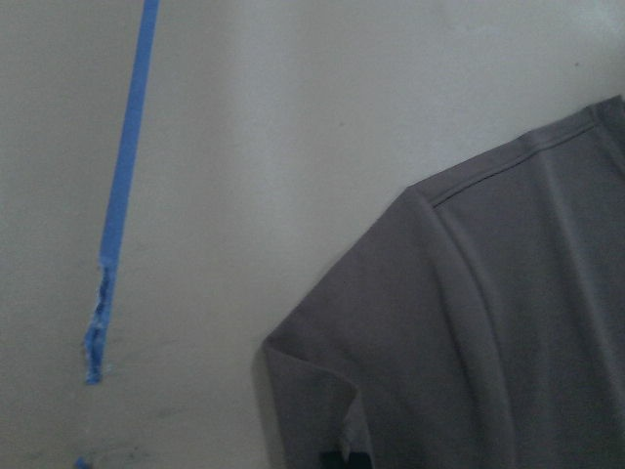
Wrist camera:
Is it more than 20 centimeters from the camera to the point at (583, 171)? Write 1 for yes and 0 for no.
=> 1
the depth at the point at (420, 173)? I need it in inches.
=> 10.2 inches
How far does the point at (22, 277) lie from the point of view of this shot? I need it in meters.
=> 0.219 meters
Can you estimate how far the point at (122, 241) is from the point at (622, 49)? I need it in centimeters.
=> 34.9 centimeters
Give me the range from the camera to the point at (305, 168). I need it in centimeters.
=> 25.6 centimeters
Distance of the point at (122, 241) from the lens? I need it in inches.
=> 9.1 inches
